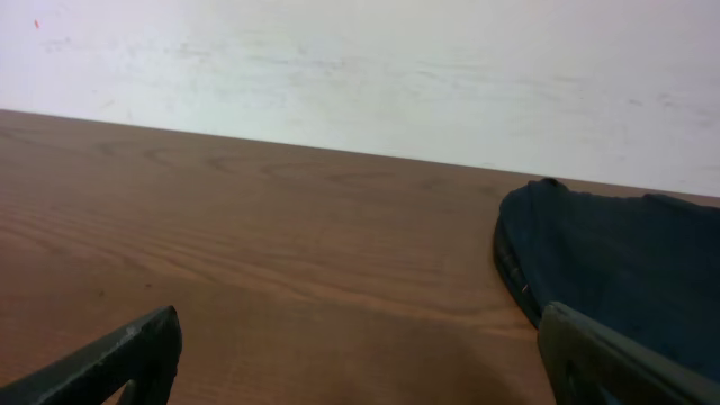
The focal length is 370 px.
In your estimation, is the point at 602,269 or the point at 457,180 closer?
the point at 602,269

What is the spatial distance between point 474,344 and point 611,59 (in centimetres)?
43.4

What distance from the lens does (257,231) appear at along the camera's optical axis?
0.414 m

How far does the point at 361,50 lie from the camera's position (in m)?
0.539

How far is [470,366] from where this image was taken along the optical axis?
0.278 meters

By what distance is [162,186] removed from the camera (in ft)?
1.617

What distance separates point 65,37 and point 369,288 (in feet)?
2.262

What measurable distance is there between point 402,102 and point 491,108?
132 millimetres

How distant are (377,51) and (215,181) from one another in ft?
0.983

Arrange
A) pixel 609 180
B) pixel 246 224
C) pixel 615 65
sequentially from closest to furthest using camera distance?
1. pixel 246 224
2. pixel 615 65
3. pixel 609 180

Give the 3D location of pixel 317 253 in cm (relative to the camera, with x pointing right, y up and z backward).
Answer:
(-4.1, -5.5, -38.5)

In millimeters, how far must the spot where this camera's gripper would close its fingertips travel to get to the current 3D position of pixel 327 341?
213

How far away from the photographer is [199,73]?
0.606 metres

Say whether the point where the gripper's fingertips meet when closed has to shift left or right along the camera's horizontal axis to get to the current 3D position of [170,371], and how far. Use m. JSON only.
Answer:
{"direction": "left", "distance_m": 0.047}

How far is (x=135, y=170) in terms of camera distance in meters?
0.528

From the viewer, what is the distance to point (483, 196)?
0.511 meters

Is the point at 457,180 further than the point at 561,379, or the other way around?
the point at 457,180

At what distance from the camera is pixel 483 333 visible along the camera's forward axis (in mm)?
306

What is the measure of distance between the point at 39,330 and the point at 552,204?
0.515m

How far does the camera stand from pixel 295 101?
0.598 metres

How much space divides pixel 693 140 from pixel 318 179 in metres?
0.532

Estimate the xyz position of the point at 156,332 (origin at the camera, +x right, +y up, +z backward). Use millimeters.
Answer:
(-47, -31, -86)

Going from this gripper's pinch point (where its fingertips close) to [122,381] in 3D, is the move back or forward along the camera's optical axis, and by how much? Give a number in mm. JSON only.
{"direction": "back", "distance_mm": 20}

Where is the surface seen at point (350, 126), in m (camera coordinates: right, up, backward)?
(-0.010, 0.122, -0.600)

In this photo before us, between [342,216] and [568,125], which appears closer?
[342,216]

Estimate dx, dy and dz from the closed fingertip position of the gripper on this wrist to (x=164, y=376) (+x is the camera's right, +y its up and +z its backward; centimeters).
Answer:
(-4.7, -0.8, 0.5)

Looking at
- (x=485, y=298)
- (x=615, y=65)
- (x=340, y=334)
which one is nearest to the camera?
(x=340, y=334)
